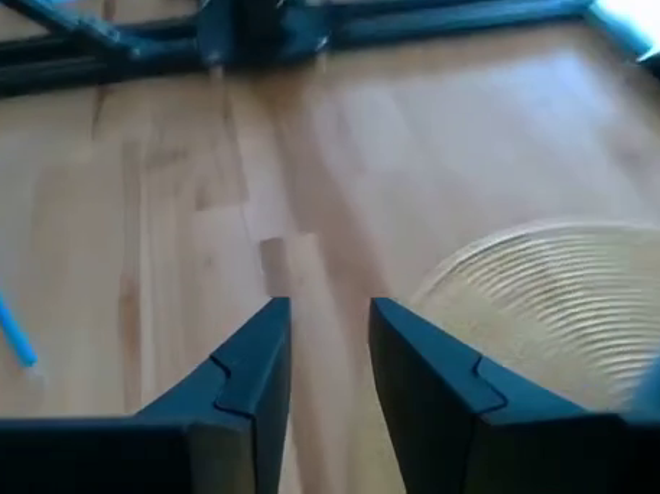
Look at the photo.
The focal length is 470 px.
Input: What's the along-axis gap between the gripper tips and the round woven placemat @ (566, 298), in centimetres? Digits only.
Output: 19.5
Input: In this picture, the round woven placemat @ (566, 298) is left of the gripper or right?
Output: right
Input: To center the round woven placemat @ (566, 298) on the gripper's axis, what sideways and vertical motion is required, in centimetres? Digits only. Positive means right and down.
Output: (18.2, 10.0)
